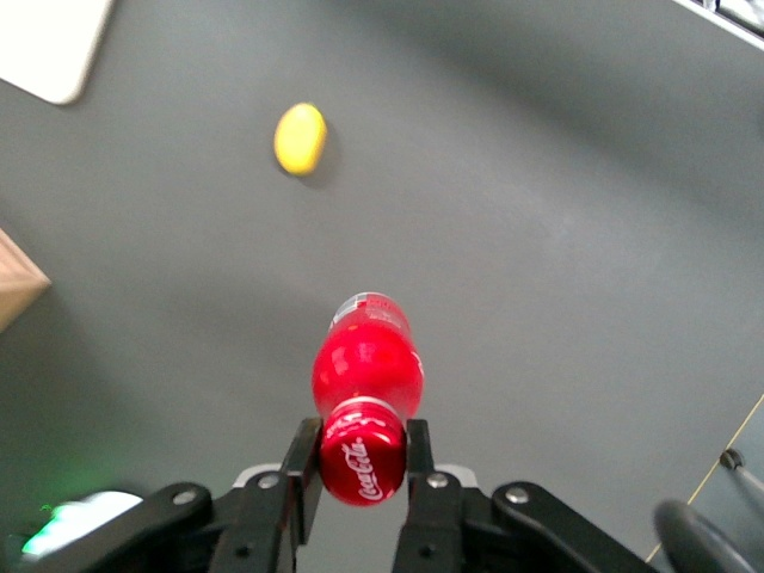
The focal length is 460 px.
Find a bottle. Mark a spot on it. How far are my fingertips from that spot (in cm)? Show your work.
Where the fingertips would meet: at (358, 445), depth ≈ 15.5 cm
Bottle: at (367, 367), depth ≈ 17.2 cm
Ahead = object depth - fingertip depth = 17.2 - 15.5 = 1.7 cm
Right of the fingertips ≈ 0.2 cm
Down from the fingertips ≈ -2.3 cm
Distance = √(ahead² + right² + down²) = √(1.7² + 0.2² + (-2.3)²) = 2.9 cm
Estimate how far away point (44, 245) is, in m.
0.619
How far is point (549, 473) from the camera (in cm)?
62.3
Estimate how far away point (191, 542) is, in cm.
8.3
